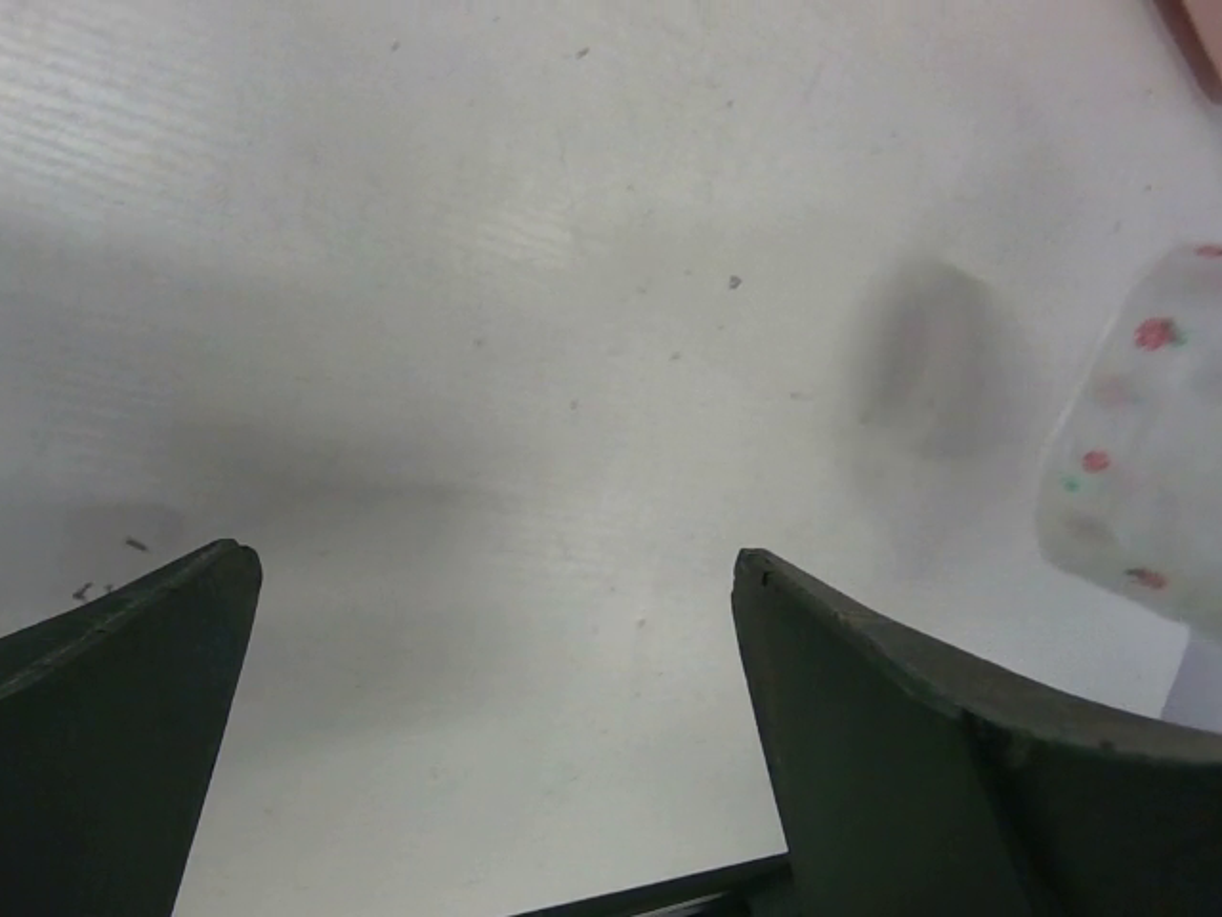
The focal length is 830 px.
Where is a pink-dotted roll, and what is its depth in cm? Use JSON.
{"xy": [1188, 457], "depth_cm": 20.8}
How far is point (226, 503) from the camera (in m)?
0.190
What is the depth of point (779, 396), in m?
0.285
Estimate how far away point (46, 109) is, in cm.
15.2
